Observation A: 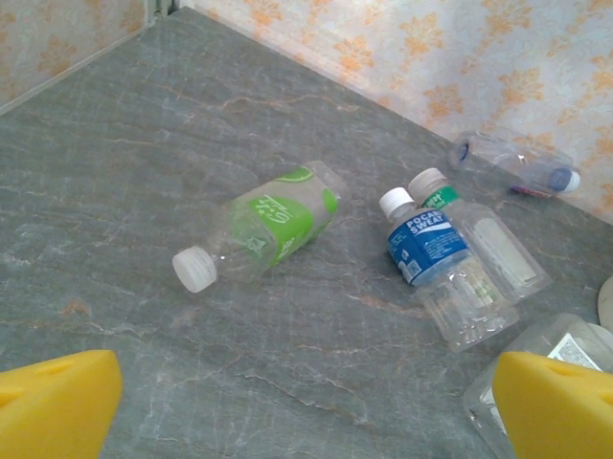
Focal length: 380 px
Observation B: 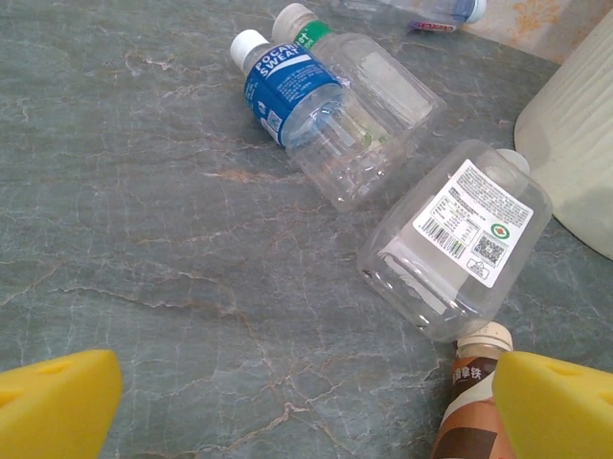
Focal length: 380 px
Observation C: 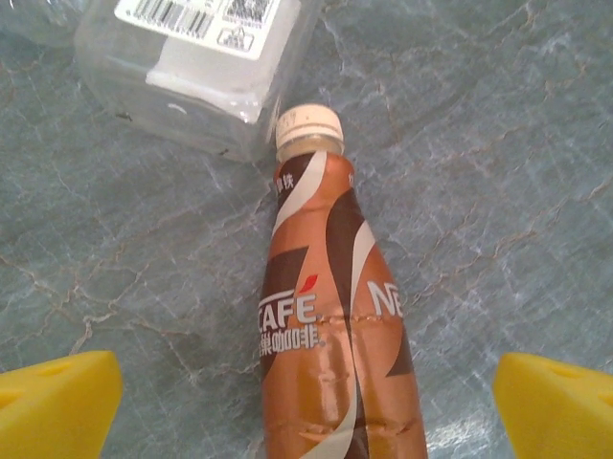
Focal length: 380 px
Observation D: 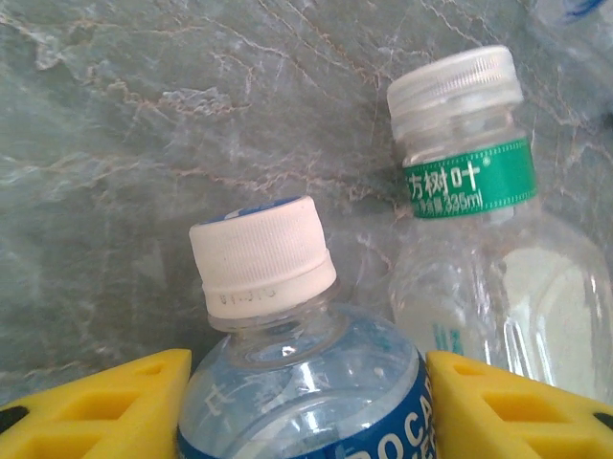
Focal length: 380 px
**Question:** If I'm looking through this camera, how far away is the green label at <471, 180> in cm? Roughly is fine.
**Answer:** 11 cm

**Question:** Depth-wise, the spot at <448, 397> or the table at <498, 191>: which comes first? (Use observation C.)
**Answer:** the spot at <448, 397>

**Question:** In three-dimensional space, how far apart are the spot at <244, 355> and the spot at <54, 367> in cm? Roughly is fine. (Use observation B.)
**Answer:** 15 cm

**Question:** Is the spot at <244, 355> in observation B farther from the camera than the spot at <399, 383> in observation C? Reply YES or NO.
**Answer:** YES

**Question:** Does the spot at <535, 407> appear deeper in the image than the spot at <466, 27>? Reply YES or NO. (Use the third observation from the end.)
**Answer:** NO

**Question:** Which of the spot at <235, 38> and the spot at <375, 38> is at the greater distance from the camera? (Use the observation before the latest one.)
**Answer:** the spot at <375, 38>

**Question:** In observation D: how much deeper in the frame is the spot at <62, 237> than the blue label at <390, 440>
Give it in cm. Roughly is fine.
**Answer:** 3 cm

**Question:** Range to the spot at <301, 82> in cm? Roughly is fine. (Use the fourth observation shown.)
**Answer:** 13 cm

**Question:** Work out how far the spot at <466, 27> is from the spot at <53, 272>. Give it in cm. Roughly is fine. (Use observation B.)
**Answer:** 51 cm

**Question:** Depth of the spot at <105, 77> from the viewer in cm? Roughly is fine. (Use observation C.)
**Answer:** 15 cm

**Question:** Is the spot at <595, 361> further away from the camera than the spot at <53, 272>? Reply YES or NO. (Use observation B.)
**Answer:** YES

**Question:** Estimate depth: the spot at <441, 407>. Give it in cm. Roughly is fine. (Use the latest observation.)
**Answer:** 8 cm

